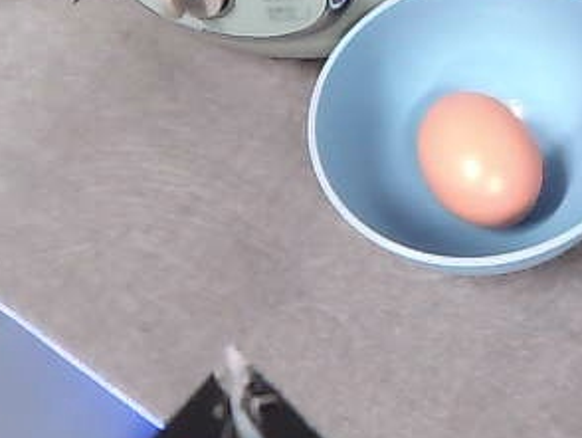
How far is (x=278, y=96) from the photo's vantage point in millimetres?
416

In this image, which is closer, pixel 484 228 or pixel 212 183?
pixel 484 228

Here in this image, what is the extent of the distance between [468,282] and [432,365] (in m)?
0.036

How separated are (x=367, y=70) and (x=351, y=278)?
0.279 feet

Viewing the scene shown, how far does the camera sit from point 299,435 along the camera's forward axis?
0.108 m

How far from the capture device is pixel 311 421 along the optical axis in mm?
351

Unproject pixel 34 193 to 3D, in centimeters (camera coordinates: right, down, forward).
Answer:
(-12.6, -1.3, 43.1)

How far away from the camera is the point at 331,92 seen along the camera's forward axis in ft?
1.136

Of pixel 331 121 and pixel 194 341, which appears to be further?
pixel 194 341

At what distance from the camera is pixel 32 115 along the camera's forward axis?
1.477 ft

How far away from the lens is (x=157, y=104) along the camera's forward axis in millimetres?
433

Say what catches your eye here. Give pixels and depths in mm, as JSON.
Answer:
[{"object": "egg", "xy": [476, 157], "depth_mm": 333}]

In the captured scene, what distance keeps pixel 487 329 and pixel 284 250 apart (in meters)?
0.091

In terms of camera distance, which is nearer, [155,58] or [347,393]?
[347,393]

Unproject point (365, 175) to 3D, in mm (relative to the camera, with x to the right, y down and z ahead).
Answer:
(29, -17, 355)

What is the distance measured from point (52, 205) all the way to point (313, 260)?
5.32 inches

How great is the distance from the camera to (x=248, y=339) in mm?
371

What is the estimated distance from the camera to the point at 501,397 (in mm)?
336
